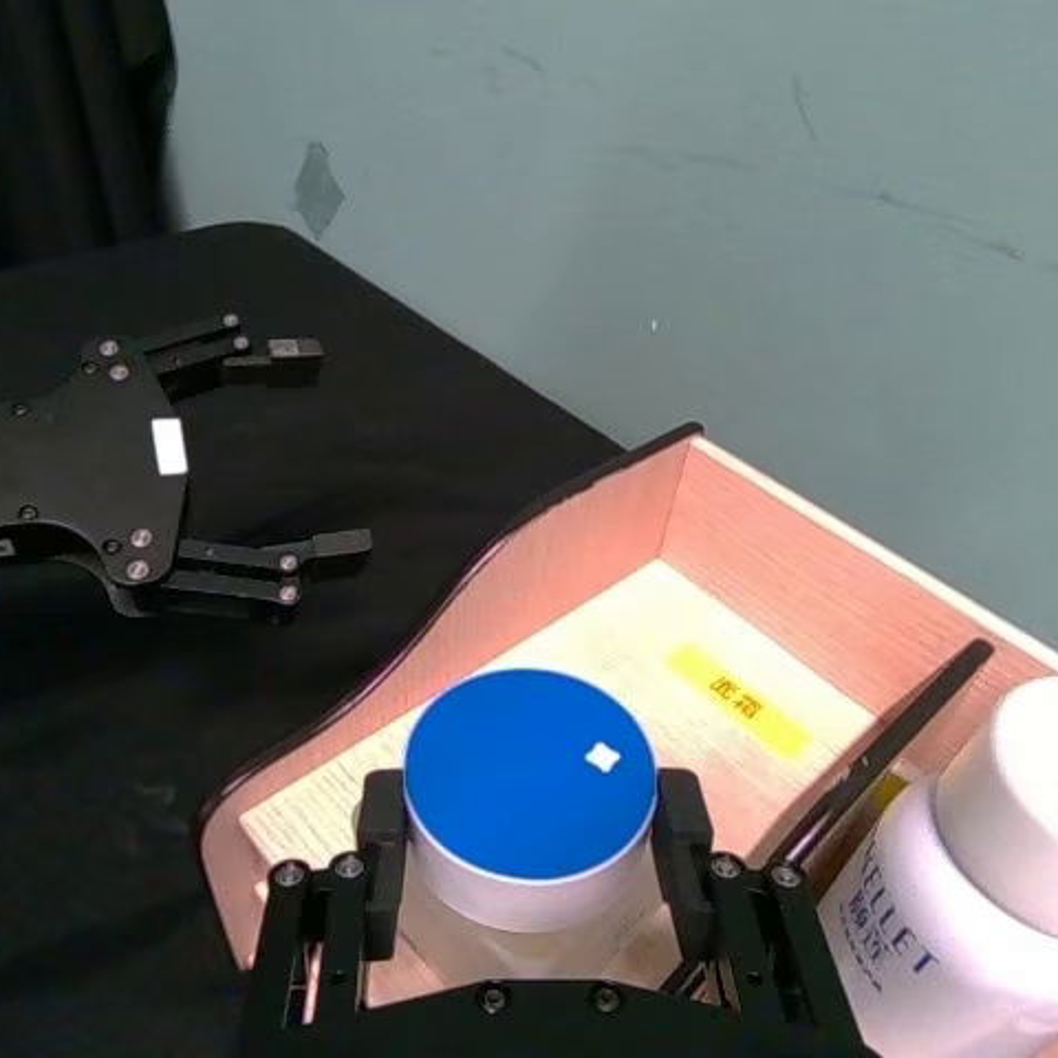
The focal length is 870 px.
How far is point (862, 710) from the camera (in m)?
0.27
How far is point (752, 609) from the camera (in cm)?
29.2
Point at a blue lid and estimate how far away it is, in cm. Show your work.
Location: (527, 770)
Edge pixels: (406, 774), (653, 774)
Apparent size = 653 - 406 = 247 px
Actual size ~ 4.3 cm
Distance from the camera = focal length * actual size / apparent size = 870 * 4.3 / 247 = 15.1 cm
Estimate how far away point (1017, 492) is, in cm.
35.9
